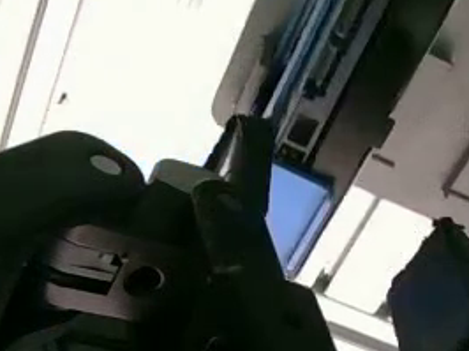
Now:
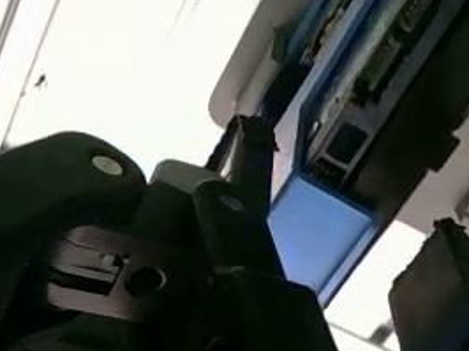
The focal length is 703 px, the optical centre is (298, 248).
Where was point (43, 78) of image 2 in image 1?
[64, 96]
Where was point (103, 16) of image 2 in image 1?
[112, 37]
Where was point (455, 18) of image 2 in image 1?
[378, 24]
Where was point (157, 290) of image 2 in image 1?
on the gripper
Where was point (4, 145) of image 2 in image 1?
hidden
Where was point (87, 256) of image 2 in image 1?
on the gripper
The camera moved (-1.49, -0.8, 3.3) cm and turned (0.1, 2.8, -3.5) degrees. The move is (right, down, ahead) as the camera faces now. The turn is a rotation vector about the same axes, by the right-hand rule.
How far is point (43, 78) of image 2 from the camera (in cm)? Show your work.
In image 1: (64, 96)
Lens distortion: small
Without the rotation = (64, 96) rotated by (-0.1, -2.8, 3.5) degrees = (35, 79)
Parallax in x = 35 - 43 = -8 px, too small to triangulate
Depth by eye ~ 29.3 cm
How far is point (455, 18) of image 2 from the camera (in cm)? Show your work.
In image 1: (378, 24)
Lens distortion: small
Without the rotation = (378, 24) rotated by (-0.1, -2.8, 3.5) degrees = (357, 31)
Parallax in x = 357 - 455 = -98 px
Pixels from centre = 357 - 298 = 59 px
Depth = (focal length * move right - pixels from centre * move ahead) / parallax = (703 * (-1.49) - 59 * 3.3) / (-98) = (-1047.47 - 194.7) / (-98) = -1242.17 / (-98) = 12.7 cm
